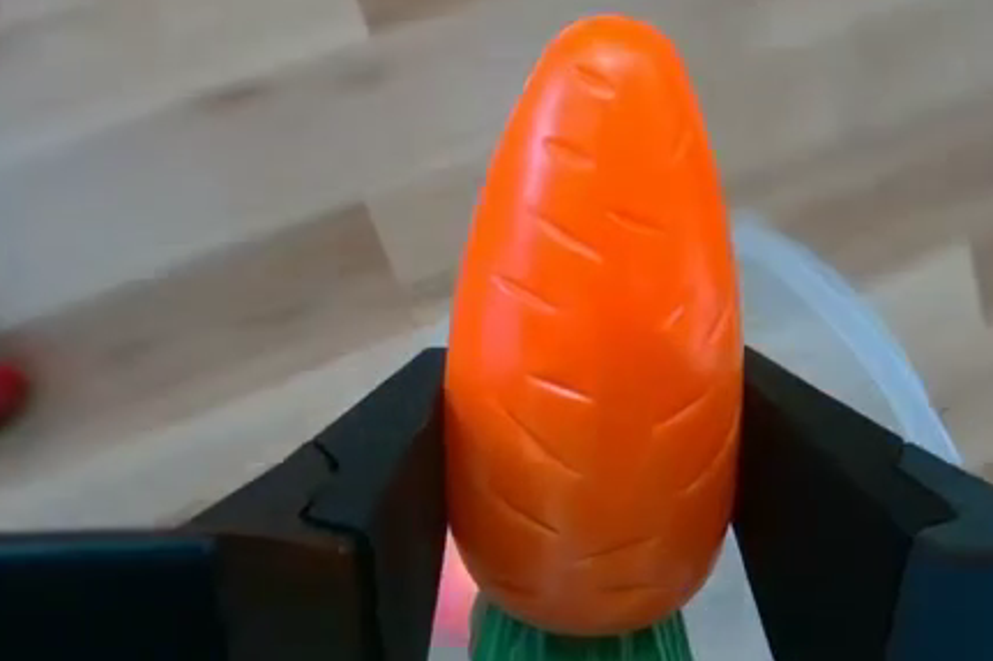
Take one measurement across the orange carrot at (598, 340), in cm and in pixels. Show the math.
Real size ≈ 3.3 cm
Endpoints: (450, 340), (740, 340)
Size in the image = 740 - 450 = 290 px
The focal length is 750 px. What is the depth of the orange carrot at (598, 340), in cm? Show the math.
Depth = focal length * real size / size in the image = 750 * 3.3 / 290 = 8.5 cm
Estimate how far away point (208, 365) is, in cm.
22.1
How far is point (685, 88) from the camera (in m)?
0.08
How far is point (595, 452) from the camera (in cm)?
8.0
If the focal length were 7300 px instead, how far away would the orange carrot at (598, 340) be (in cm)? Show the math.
Depth = focal length * real size / size in the image = 7300 * 3.3 / 290 = 83.1 cm
